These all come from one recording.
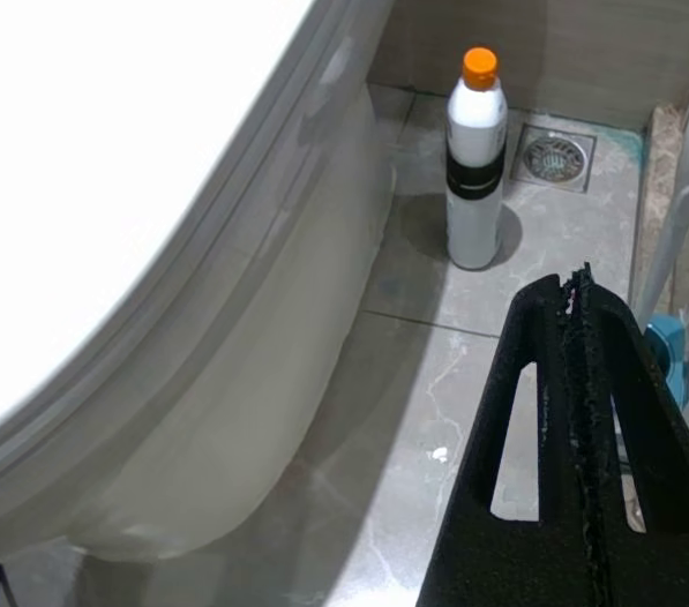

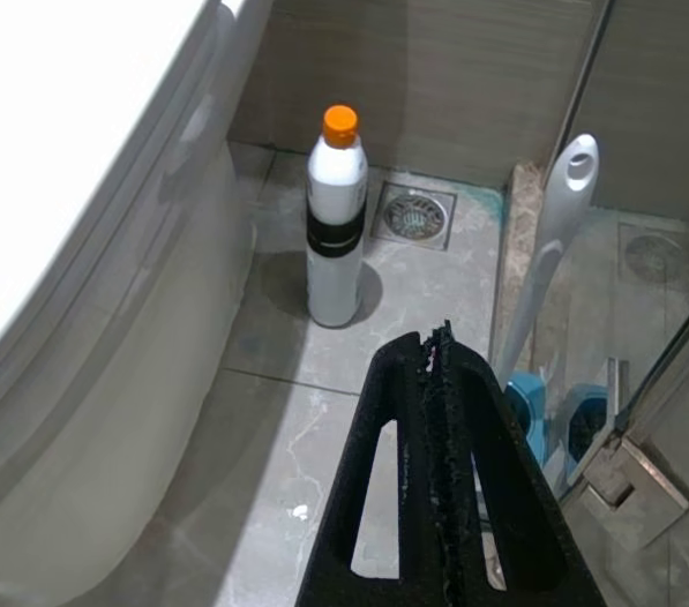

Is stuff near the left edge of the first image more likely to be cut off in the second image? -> yes
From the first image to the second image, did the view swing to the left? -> no
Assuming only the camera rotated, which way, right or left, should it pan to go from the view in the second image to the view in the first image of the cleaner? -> left
